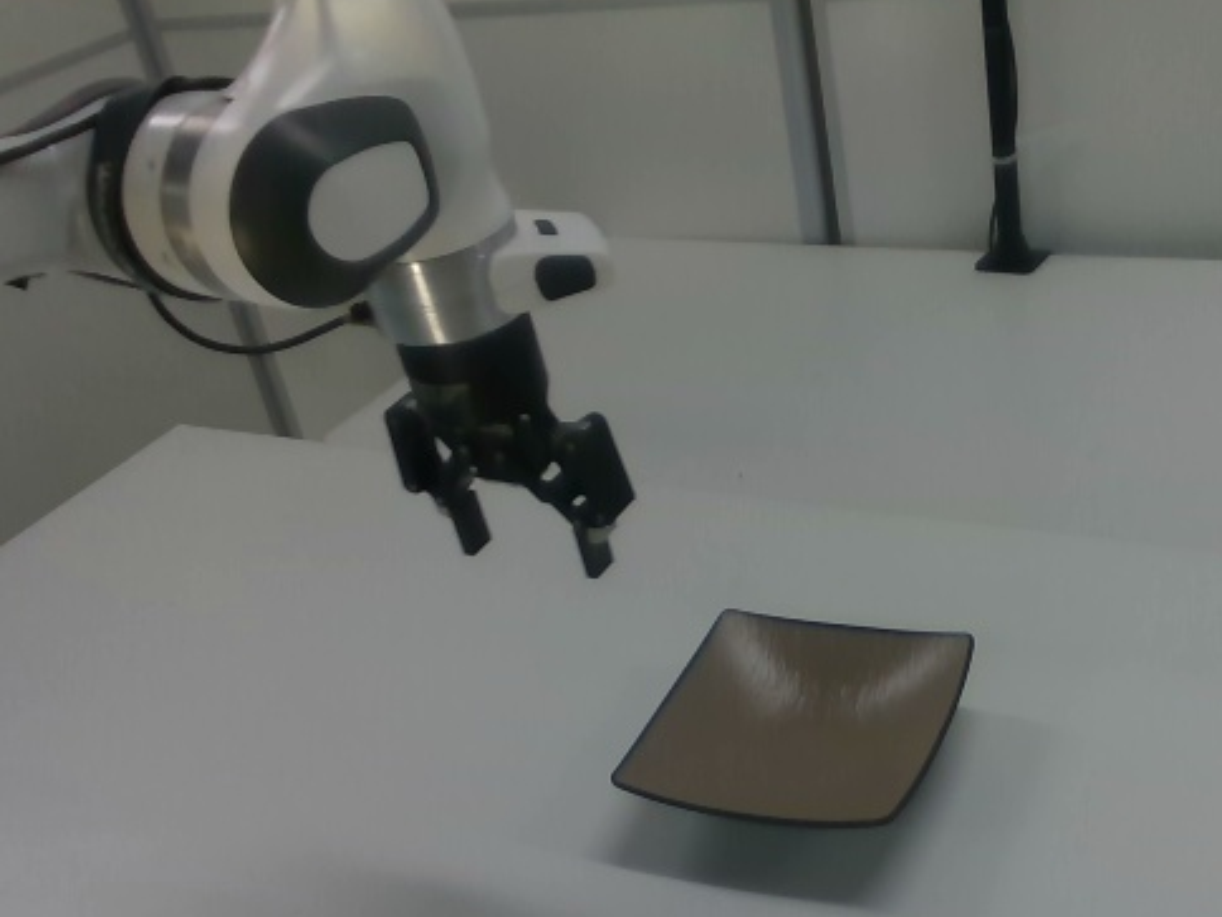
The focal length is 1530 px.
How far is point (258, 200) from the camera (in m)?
0.668
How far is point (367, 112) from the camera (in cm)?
70.2
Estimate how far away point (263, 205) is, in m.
0.668
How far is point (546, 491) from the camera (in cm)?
86.8
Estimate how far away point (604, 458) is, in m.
0.860
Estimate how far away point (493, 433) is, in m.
0.868
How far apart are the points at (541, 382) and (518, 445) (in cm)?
3.9
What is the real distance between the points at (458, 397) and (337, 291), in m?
0.126
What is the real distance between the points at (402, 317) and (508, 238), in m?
0.068
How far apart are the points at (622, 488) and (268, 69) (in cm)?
29.0
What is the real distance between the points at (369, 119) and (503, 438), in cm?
21.2
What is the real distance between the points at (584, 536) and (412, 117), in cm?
26.0
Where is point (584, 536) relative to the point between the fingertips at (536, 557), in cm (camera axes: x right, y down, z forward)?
3.6, -1.1, -4.5
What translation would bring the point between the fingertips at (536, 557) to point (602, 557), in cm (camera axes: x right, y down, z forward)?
4.5, 0.1, -3.8
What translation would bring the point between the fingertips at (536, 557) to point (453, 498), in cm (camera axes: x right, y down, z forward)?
-4.9, -3.5, -0.9
